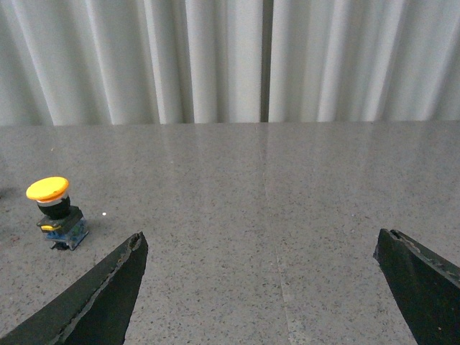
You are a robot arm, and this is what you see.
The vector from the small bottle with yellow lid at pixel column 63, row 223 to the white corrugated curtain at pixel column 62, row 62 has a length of 19.1 in.
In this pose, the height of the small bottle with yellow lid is 3.1 in.
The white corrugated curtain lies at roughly 24.7 in from the camera.
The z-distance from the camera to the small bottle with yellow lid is 11.8 in.
